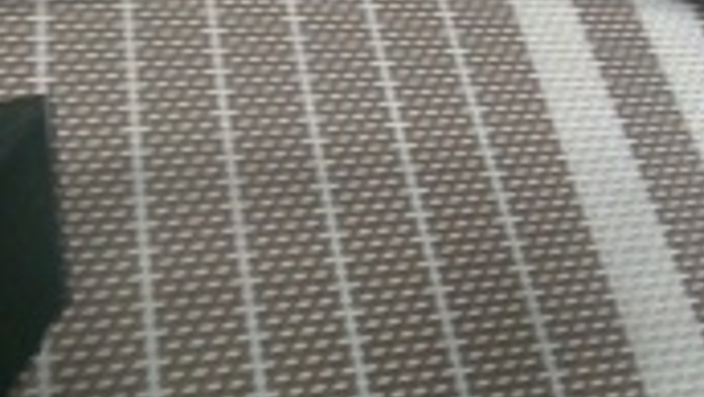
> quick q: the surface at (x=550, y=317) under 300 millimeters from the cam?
Yes.
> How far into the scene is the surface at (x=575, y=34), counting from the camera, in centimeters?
14.9 centimeters.
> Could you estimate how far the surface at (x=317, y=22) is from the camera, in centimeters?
14.3 centimeters.
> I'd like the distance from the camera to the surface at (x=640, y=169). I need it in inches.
5.4 inches.
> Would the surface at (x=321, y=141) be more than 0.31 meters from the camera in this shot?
No.
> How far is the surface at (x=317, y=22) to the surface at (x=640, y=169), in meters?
0.056 meters.
